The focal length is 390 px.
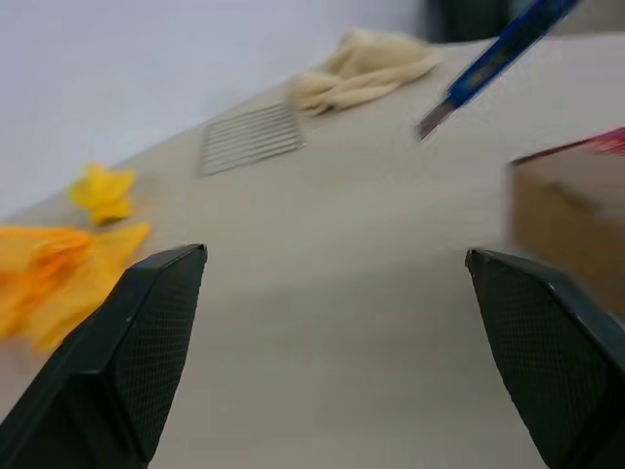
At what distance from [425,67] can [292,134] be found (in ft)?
0.736

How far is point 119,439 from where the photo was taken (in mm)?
62

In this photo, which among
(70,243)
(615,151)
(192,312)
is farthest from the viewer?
(70,243)

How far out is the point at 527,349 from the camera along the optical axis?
2.96 inches

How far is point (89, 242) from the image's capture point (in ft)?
1.101

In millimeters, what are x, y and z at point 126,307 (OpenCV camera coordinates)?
(-31, 12, 65)

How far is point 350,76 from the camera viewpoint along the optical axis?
61.3 centimetres

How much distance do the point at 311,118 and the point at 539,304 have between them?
609 mm

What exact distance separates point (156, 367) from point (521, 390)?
72 mm

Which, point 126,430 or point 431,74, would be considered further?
point 431,74

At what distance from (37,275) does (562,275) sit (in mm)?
377

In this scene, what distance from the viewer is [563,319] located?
0.215 ft

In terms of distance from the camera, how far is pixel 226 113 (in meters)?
0.686

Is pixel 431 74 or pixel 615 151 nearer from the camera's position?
pixel 615 151

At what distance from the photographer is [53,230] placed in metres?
0.331

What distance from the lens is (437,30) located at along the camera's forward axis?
83.5cm

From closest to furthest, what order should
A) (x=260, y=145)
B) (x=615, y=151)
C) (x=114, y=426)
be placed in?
(x=114, y=426) < (x=615, y=151) < (x=260, y=145)

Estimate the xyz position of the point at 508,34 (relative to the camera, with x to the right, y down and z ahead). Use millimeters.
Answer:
(79, -81, 153)

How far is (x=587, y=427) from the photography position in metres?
0.061

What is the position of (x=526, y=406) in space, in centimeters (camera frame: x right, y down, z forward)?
(4.3, 3.4, 7.6)

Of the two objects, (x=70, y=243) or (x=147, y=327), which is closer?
(x=147, y=327)

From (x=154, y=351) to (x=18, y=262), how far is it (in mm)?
327
